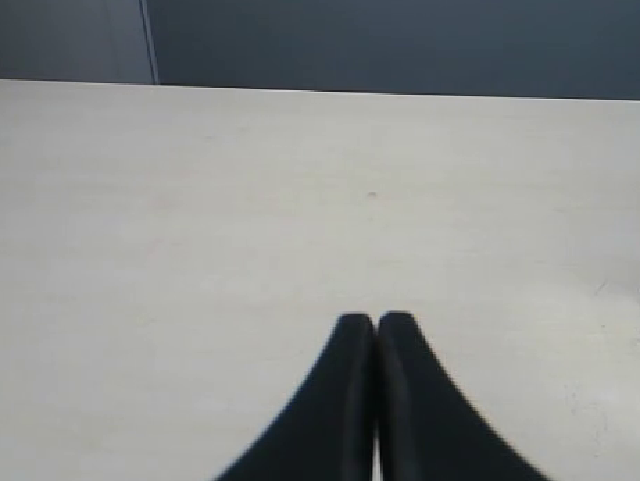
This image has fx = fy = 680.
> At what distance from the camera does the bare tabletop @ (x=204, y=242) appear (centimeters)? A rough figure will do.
49 centimeters.
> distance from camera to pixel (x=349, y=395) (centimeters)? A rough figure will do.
9 centimeters.
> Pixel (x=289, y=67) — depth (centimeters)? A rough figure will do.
99 centimeters.
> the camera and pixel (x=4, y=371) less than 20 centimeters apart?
No.
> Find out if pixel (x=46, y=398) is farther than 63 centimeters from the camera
No.
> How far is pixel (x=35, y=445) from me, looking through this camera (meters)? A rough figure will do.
0.35 meters.
